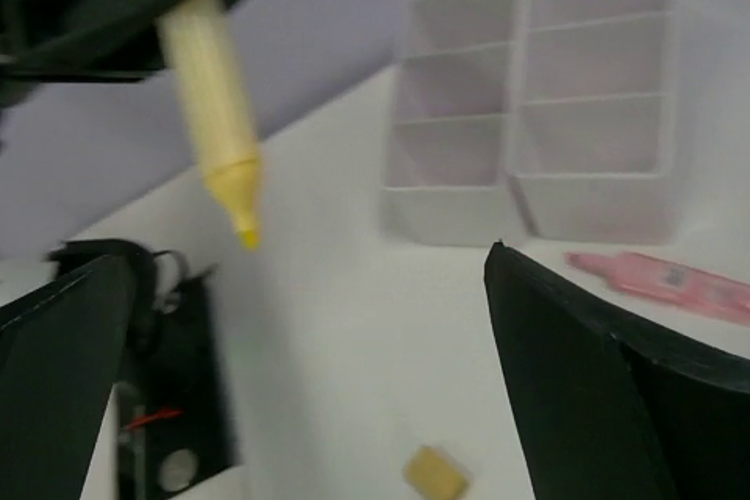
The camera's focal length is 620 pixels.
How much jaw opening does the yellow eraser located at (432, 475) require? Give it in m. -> 0.034 m.
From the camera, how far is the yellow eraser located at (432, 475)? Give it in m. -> 0.361 m.
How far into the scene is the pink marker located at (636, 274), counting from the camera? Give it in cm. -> 38.3 cm.
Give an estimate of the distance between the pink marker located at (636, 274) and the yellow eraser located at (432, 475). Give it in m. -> 0.176 m.
